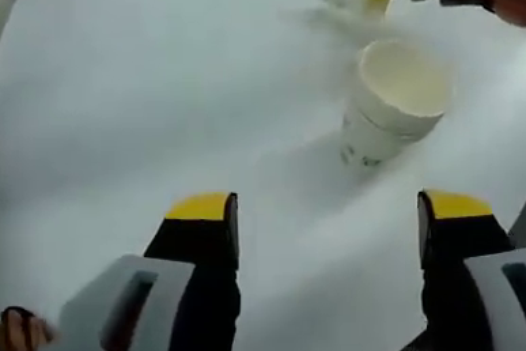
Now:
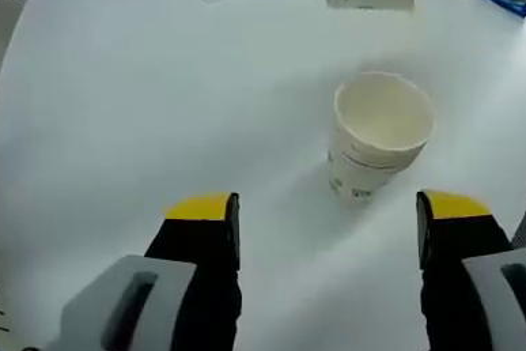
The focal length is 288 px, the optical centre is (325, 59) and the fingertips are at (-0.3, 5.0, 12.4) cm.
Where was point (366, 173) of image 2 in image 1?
[381, 139]
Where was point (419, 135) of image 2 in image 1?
[438, 105]
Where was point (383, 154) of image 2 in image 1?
[402, 119]
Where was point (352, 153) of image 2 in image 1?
[371, 115]
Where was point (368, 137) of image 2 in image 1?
[391, 98]
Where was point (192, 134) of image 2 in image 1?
[201, 90]
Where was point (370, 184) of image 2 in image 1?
[383, 153]
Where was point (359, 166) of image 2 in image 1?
[376, 130]
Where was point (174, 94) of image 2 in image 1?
[186, 49]
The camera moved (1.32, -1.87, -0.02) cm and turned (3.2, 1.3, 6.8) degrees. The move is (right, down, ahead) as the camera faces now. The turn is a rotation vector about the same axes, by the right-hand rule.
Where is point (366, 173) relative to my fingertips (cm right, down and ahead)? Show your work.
Same point in image 1: (381, 139)
Lens distortion: too large to triangulate
Estimated depth ~ 18.9 cm
Right of the camera ~ 2.8 cm
Down from the camera ~ 8.0 cm
From the fingertips = (right, down, depth) - fingertips = (2.8, 8.0, 18.9) - (-0.3, 5.0, 12.4) = (3.1, 3.0, 6.5) cm
Is that point where the fingertips would close? no
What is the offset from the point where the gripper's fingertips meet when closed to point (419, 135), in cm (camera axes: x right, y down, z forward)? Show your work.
Same point in image 1: (438, 105)
Lens distortion: too large to triangulate
Estimated depth ~ 19.2 cm
Right of the camera ~ 6.7 cm
Down from the camera ~ 5.4 cm
From the fingertips = (right, down, depth) - fingertips = (6.7, 5.4, 19.2) - (-0.3, 5.0, 12.4) = (7.0, 0.4, 6.8) cm
Is that point where the fingertips would close? no
